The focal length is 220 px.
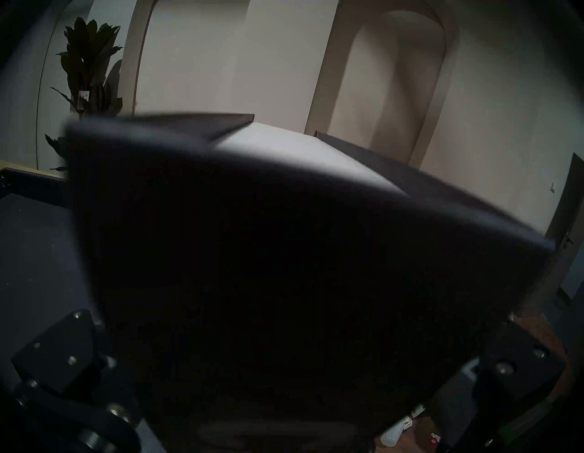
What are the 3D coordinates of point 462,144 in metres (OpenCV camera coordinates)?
(1.134, -0.542, 1.290)

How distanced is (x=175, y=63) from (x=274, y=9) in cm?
77.2

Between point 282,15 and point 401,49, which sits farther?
point 401,49

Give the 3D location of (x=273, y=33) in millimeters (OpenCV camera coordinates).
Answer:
(-88, -1096, 1108)

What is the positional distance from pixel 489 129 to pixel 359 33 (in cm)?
105.9

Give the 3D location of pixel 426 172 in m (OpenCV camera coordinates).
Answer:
(0.907, -0.366, 1.386)

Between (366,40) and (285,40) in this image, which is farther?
(366,40)

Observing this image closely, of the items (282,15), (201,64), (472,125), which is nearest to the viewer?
(282,15)

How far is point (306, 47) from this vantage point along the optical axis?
3.719ft

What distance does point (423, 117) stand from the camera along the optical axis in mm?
1412

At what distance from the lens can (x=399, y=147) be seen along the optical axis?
4.955 ft

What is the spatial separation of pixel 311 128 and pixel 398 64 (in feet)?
2.38

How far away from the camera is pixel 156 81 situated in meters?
1.39

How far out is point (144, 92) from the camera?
1.43 meters

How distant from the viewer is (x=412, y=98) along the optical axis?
4.485ft

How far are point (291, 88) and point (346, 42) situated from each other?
51.6 centimetres

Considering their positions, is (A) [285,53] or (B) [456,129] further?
(B) [456,129]

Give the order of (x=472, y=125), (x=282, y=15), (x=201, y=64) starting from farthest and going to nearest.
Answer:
(x=201, y=64) → (x=472, y=125) → (x=282, y=15)

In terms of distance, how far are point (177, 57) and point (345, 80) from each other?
1156 millimetres

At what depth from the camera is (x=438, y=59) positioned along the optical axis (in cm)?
123.9

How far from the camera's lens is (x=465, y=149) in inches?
51.13

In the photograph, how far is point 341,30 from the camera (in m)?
1.22

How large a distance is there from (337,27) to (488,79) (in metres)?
1.04
